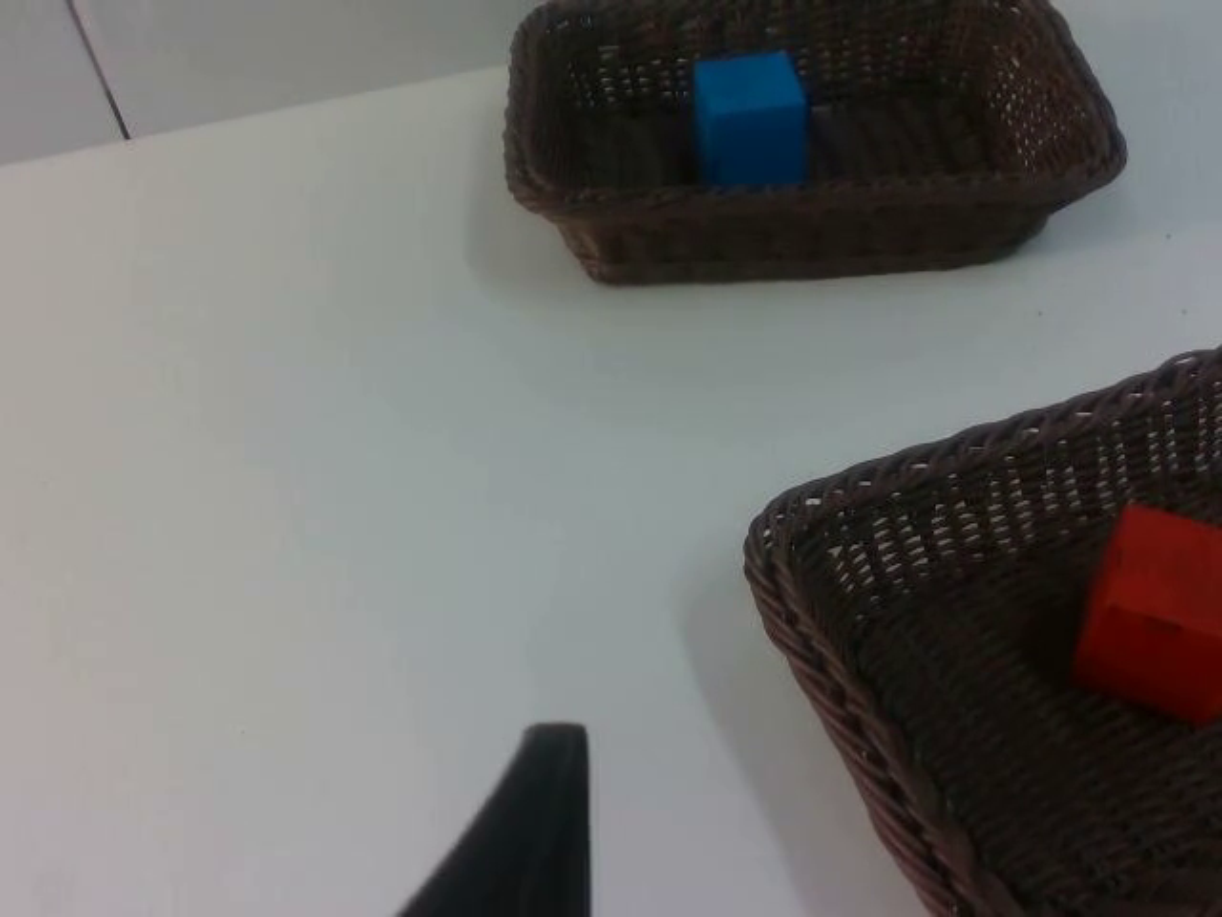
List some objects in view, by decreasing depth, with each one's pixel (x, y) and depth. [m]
1. brown wicker basket: [948, 132], 0.659 m
2. blue cube: [751, 111], 0.585 m
3. brown wicker basket: [927, 602], 0.459 m
4. red cube: [1152, 637], 0.399 m

